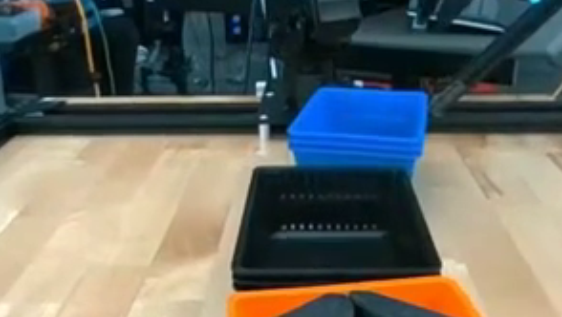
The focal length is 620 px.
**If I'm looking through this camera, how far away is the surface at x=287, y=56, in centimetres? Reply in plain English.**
The distance between the lens and the surface at x=287, y=56 is 78.6 centimetres.

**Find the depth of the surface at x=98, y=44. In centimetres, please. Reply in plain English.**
The surface at x=98, y=44 has a depth from the camera of 274.0 centimetres.

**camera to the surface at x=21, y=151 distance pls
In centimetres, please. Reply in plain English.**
The surface at x=21, y=151 sits 77.7 centimetres from the camera.

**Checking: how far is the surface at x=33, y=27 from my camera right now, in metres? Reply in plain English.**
The camera sees the surface at x=33, y=27 at a depth of 2.162 metres.

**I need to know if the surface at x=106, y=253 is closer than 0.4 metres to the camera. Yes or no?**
No.

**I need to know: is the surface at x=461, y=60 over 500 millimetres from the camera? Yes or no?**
Yes.

